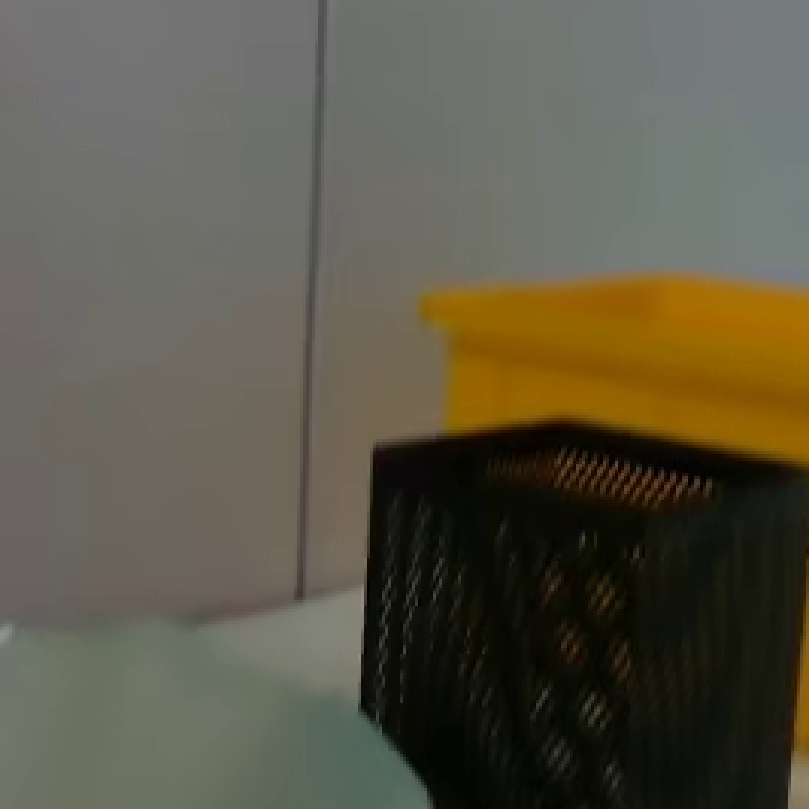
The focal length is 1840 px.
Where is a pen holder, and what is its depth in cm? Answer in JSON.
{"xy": [586, 592], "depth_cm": 36.5}
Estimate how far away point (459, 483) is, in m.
0.383
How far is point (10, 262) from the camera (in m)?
0.552
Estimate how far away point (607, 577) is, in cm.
36.1
